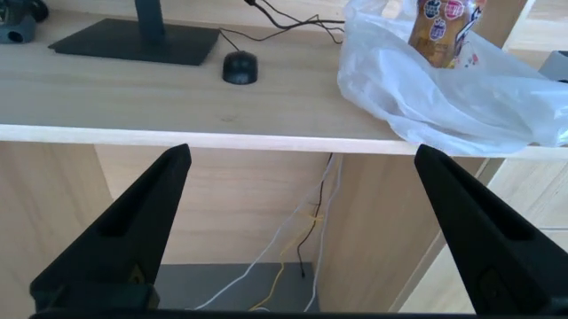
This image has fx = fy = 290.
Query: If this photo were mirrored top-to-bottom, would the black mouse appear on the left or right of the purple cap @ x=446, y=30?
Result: left
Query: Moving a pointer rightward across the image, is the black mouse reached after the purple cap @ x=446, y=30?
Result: no
